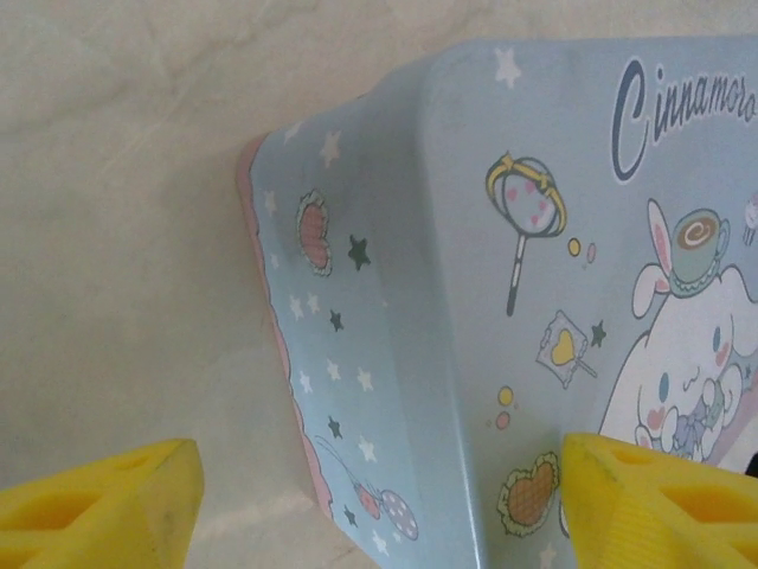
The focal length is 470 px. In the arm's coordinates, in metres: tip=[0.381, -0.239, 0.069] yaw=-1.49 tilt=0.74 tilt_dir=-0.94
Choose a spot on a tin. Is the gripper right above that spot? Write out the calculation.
Tin: pixel (474, 296)
Spot straight below the gripper: (376, 462)
Offset right in the picture ≈ 0.001 m
Offset up in the picture ≈ 0.035 m
Picture right, in the arm's axes = (cos(yaw), sin(yaw)) = (cos(-1.49), sin(-1.49)) = (0.081, -0.997)
Picture up, in the arm's axes = (-sin(yaw), cos(yaw)) = (0.997, 0.081)
Move = offset right × picture right + offset up × picture up = 0.001 × (0.081, -0.997) + 0.035 × (0.997, 0.081) = (0.035, 0.002) m
New position = tip + move = (0.381, -0.239) + (0.035, 0.002) = (0.416, -0.237) m
Length of the move = √(0.035² + 0.002²) = 0.035 m
Lined up (within 0.02 m)? 0.035 ≥ 0.02, so no
